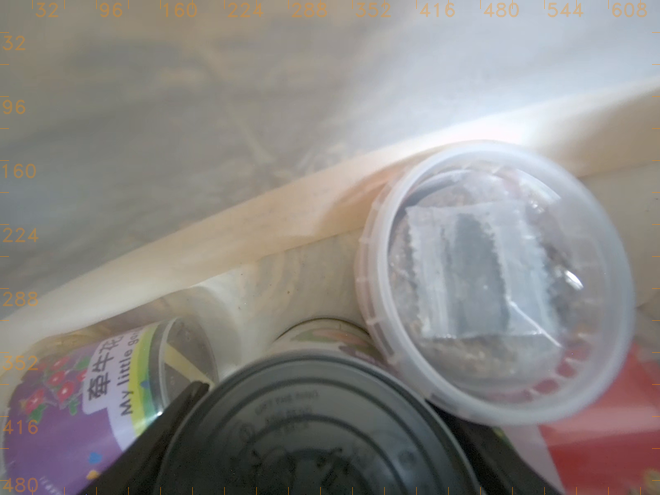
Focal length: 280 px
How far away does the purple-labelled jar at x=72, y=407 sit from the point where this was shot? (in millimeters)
about 101 mm
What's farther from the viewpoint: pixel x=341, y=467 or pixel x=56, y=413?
pixel x=56, y=413
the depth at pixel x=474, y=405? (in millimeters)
about 76 mm
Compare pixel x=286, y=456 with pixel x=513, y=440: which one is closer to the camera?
pixel x=286, y=456
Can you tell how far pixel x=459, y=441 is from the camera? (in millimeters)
about 75 mm
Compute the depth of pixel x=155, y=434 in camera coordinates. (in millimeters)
about 69 mm
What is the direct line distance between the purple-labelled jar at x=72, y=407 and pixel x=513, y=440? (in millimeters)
about 159 mm
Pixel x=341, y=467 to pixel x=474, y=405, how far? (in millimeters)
about 39 mm
